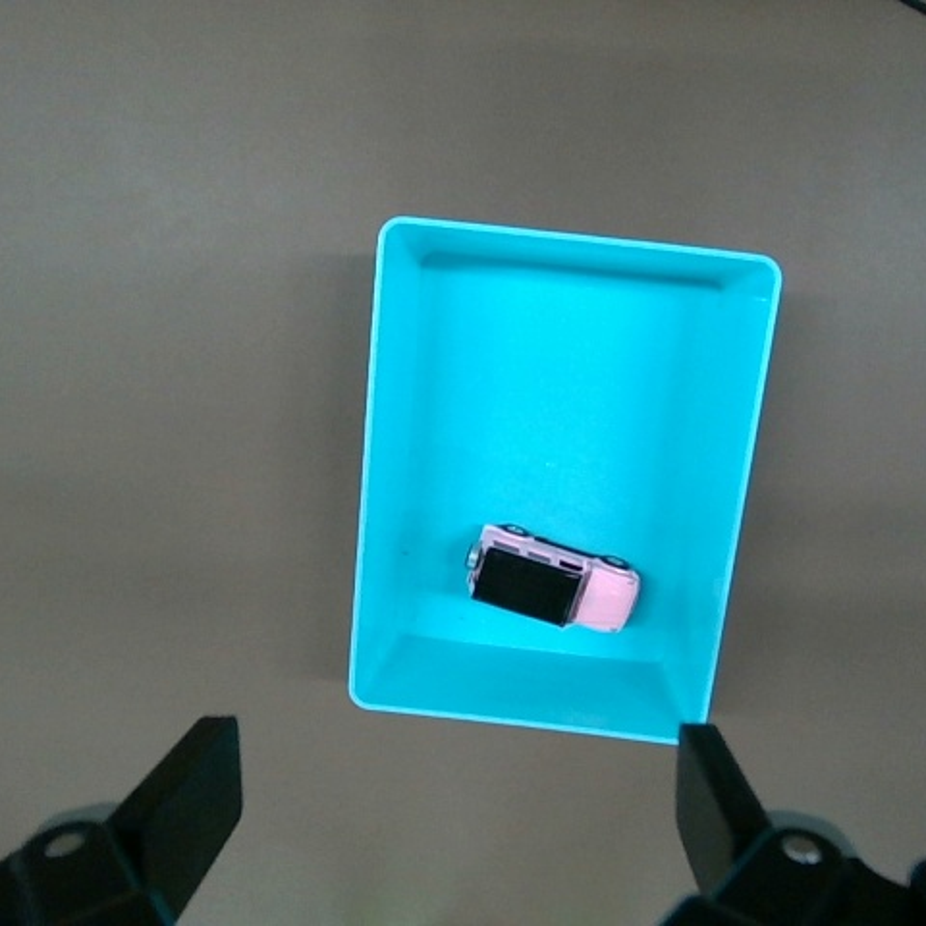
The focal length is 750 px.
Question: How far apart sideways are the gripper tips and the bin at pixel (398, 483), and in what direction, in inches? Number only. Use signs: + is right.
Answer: -3

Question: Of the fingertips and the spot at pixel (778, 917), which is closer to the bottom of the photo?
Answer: the spot at pixel (778, 917)

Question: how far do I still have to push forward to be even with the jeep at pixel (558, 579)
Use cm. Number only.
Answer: 35

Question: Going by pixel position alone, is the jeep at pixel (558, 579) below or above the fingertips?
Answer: above

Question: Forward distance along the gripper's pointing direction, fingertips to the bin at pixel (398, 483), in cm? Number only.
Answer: 38

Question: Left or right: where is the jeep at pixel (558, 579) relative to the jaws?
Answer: right

